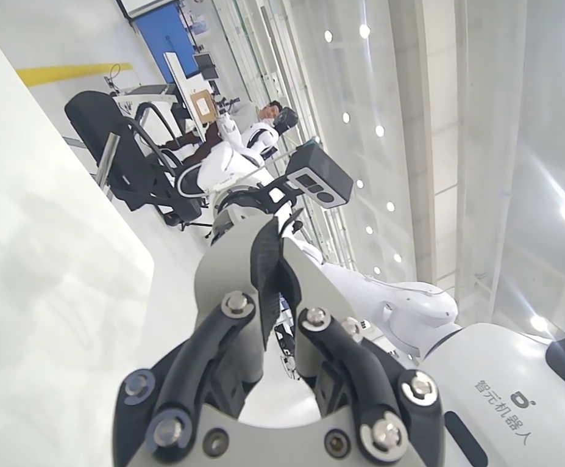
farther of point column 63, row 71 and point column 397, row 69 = point column 397, row 69
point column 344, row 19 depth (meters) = 4.41
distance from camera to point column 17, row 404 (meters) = 0.24
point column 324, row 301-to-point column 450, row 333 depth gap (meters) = 0.41
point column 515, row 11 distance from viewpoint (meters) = 2.48
